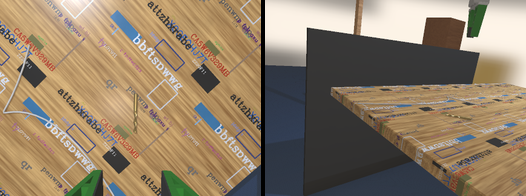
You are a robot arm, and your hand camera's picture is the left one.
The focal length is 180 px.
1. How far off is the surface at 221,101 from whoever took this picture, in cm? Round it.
The camera sees the surface at 221,101 at a depth of 33 cm.
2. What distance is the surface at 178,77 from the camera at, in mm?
From the viewpoint of this photo, the surface at 178,77 is 322 mm away.
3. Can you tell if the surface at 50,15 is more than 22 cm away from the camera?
yep
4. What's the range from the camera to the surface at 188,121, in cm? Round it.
The surface at 188,121 lies at roughly 33 cm from the camera.
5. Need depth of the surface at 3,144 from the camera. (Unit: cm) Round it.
Looking through the camera, the surface at 3,144 is about 32 cm away.
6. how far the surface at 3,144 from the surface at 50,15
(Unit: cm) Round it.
The real-world distance between the surface at 3,144 and the surface at 50,15 is approximately 25 cm.
